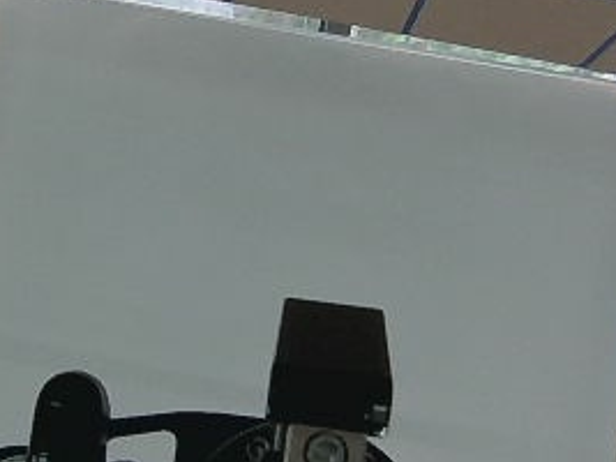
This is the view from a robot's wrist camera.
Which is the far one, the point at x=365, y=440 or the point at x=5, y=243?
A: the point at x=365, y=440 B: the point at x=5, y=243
B: the point at x=5, y=243

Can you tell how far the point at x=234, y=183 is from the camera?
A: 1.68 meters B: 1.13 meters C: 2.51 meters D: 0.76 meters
C: 2.51 meters

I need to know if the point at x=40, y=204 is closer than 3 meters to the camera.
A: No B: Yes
B: Yes

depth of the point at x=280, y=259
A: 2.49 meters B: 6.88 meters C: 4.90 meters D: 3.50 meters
A: 2.49 meters

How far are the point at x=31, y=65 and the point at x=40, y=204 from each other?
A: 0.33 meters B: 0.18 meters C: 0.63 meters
A: 0.33 meters

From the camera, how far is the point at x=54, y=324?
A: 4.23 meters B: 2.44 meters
B: 2.44 meters

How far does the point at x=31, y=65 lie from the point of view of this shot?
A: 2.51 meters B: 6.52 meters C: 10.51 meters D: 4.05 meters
A: 2.51 meters

